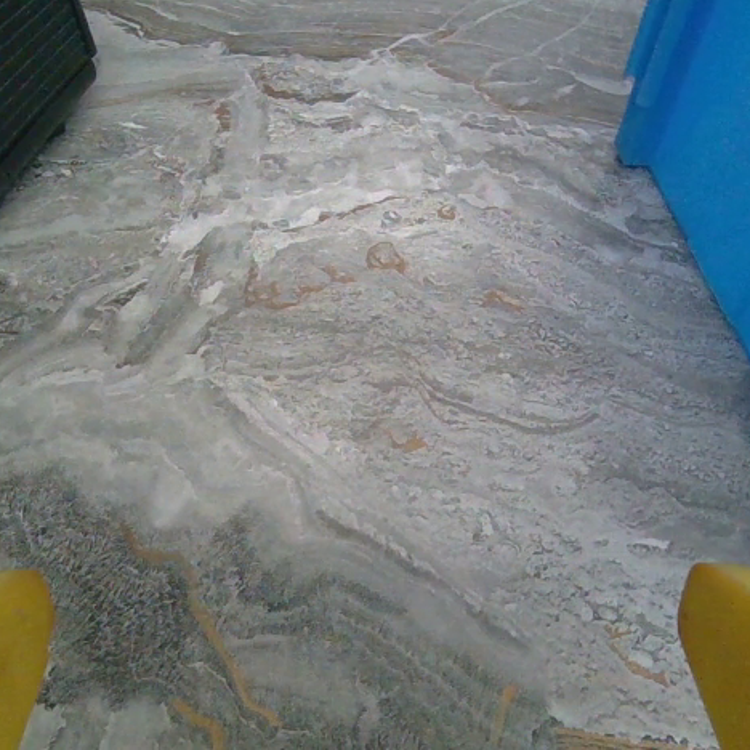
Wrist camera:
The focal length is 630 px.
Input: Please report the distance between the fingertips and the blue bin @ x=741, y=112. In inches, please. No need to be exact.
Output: Roughly 7 in
